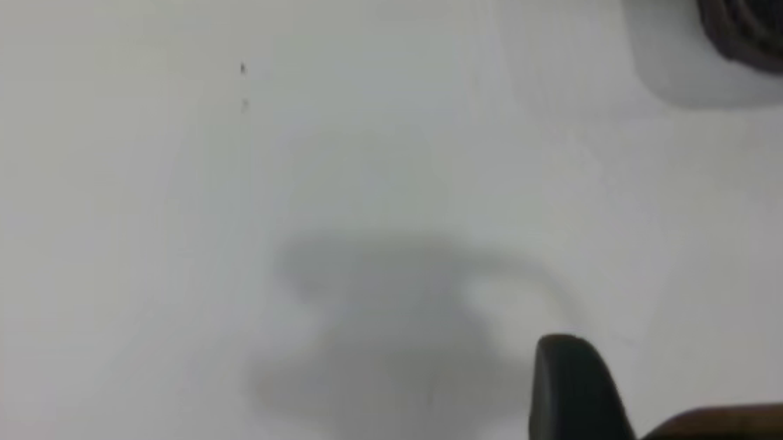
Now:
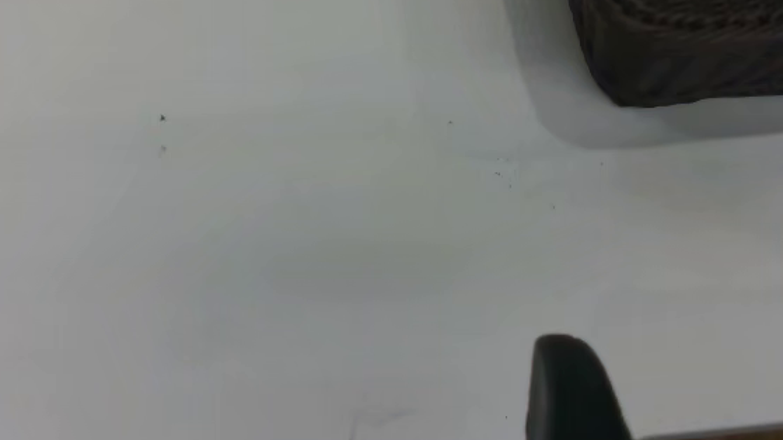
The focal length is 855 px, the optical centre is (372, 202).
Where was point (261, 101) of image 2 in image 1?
[345, 50]
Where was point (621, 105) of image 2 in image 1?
[732, 59]
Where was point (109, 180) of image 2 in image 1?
[201, 139]
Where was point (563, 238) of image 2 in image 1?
[650, 213]
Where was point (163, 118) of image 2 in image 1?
[243, 68]
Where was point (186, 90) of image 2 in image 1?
[269, 36]
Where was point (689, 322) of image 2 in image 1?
[765, 305]
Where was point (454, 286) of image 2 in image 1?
[535, 261]
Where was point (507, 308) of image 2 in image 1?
[586, 286]
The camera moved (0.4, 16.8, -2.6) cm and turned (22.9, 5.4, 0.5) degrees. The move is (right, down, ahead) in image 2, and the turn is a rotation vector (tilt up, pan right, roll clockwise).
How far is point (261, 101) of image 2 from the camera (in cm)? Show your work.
In image 1: (345, 50)
Lens distortion: small
Corrected for the turn = (345, 50) rotated by (-22.9, -5.4, -0.5) degrees = (262, 398)
Shift in y = 398 - 101 = 297 px
Pixels from centre = 398 - 202 = 196 px
Depth = (focal length * move down - pixels from centre * move ahead) / shift = (855 * 16.8 - 196 * (-2.6)) / 297 = (14364 - (-509.6)) / 297 = 14873.6 / 297 = 50.1 cm
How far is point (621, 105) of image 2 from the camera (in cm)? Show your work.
In image 1: (732, 59)
Lens distortion: small
Corrected for the turn = (732, 59) rotated by (-22.9, -5.4, -0.5) degrees = (644, 402)
Shift in y = 402 - 105 = 297 px
Pixels from centre = 402 - 202 = 200 px
Depth = (focal length * move down - pixels from centre * move ahead) / shift = (855 * 16.8 - 200 * (-2.6)) / 297 = (14364 - (-520)) / 297 = 14884 / 297 = 50.1 cm
